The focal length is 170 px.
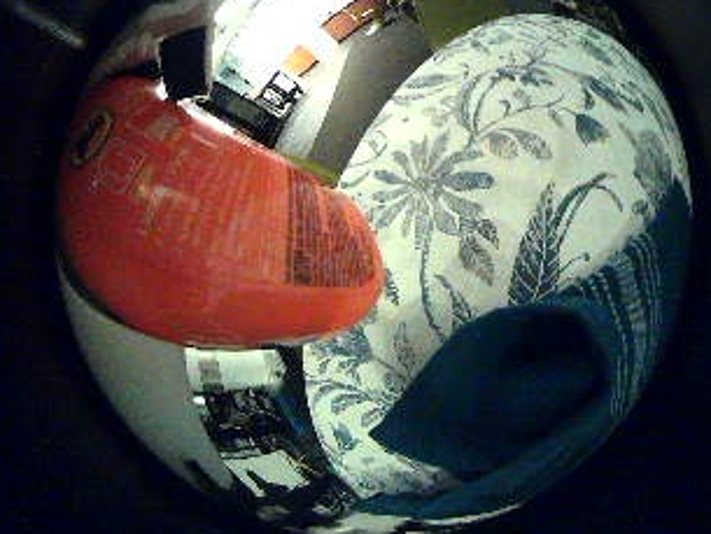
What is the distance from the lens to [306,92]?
94.42 inches

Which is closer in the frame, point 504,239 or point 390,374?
point 504,239

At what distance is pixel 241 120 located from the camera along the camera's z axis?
2124 millimetres

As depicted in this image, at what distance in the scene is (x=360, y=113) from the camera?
1.43 meters

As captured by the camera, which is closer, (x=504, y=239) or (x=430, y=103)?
(x=504, y=239)

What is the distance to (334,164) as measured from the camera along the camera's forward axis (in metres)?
1.63

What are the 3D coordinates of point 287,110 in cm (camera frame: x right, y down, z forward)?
(-158.2, -318.7, 265.0)

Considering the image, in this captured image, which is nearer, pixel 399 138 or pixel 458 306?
pixel 458 306

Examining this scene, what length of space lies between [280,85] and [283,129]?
1.15m

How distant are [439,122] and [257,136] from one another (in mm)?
3908

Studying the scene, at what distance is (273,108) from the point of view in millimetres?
2503

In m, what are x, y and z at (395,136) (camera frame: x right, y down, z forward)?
(0.037, -0.126, 0.136)

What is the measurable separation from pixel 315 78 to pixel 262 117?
1482mm

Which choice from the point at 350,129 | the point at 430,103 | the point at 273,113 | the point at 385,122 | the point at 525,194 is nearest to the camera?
the point at 525,194

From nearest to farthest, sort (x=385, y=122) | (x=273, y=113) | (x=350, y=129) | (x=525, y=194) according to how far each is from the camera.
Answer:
(x=525, y=194), (x=385, y=122), (x=350, y=129), (x=273, y=113)

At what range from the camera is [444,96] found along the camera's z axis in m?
0.10

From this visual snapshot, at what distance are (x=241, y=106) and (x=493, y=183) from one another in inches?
160.57

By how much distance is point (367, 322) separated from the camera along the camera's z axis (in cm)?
14.7

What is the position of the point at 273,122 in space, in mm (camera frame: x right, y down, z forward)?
(-1788, -2791, 2599)

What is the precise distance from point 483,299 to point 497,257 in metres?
0.03

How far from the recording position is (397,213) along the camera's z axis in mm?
134

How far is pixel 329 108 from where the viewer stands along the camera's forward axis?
5.534 feet

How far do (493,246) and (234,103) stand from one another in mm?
4088
